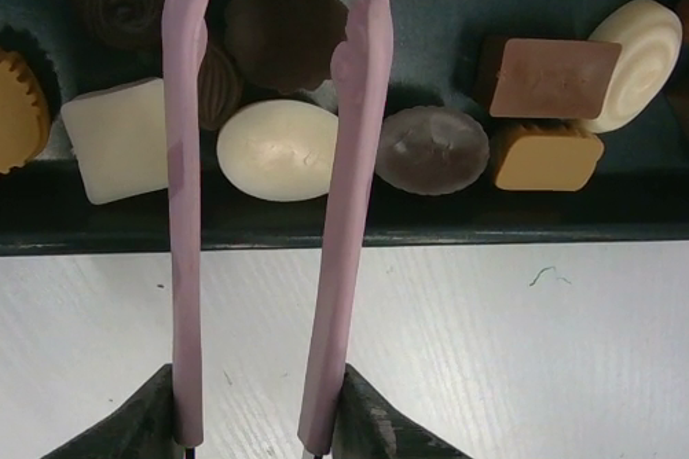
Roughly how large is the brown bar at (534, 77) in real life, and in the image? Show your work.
True span ≈ 3.7 cm
Edge pixels: (477, 75), (609, 81)
Apparent span = √((609 - 477)² + (81 - 75)²) = 132 px
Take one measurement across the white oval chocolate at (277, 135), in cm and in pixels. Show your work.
True span ≈ 2.6 cm
Edge pixels: (269, 199), (282, 99)
Apparent span = √((282 - 269)² + (199 - 99)²) = 101 px
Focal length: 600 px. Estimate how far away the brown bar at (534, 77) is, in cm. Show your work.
Distance from the camera = focal length · true span / apparent span = 600 · 3.7 / 132 = 16.8 cm
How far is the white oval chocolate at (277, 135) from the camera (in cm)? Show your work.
Distance from the camera = focal length · true span / apparent span = 600 · 2.6 / 101 = 15.4 cm
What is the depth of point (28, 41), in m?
0.146
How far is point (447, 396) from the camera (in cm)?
24.6
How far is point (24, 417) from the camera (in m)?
0.207
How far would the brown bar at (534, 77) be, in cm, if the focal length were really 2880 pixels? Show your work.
Distance from the camera = focal length · true span / apparent span = 2880 · 3.7 / 132 = 80.7 cm
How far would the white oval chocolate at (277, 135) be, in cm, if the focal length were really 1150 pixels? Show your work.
Distance from the camera = focal length · true span / apparent span = 1150 · 2.6 / 101 = 29.6 cm
